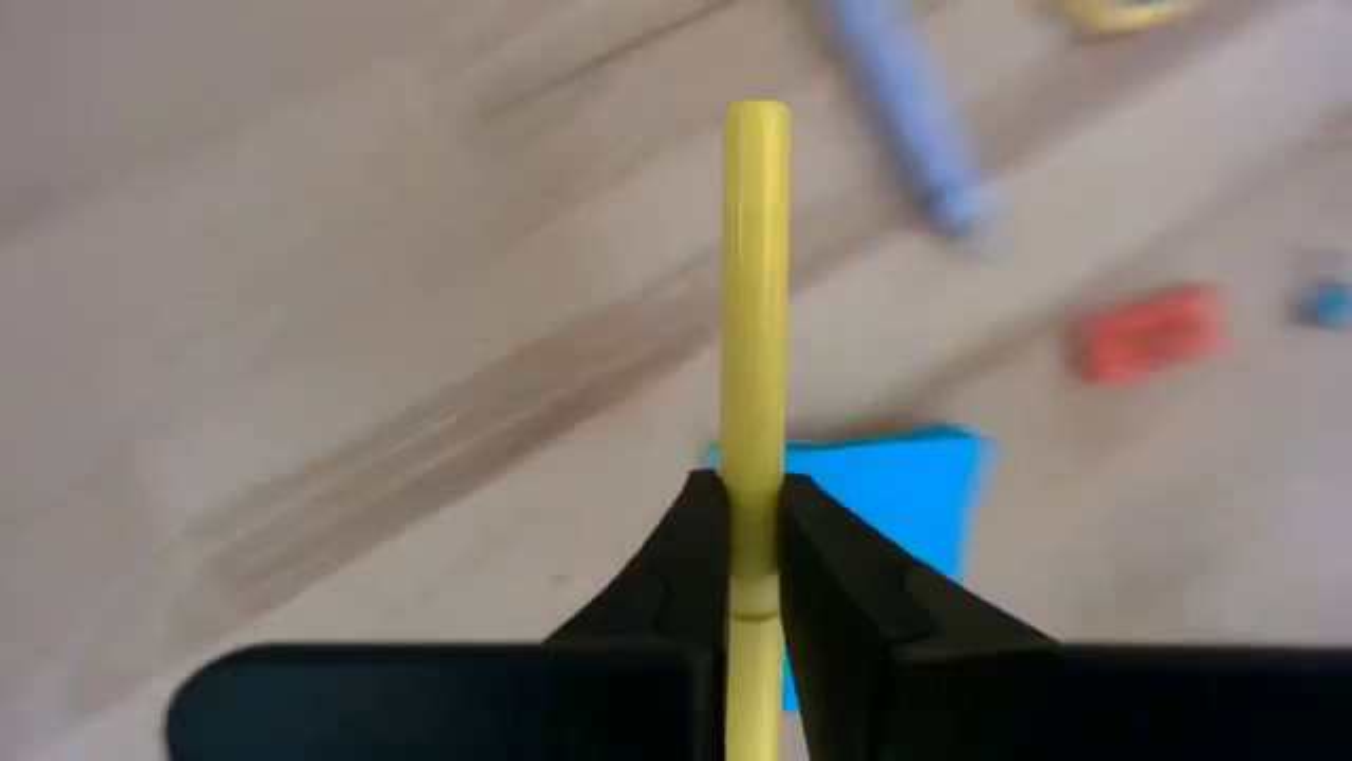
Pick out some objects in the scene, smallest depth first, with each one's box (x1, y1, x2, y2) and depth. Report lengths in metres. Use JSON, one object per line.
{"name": "blue marker", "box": [830, 0, 989, 243], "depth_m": 0.177}
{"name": "small blue object", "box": [784, 425, 993, 710], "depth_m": 0.182}
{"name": "red block", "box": [1073, 285, 1225, 385], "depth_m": 0.199}
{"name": "small blue object", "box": [1303, 281, 1352, 330], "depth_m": 0.221}

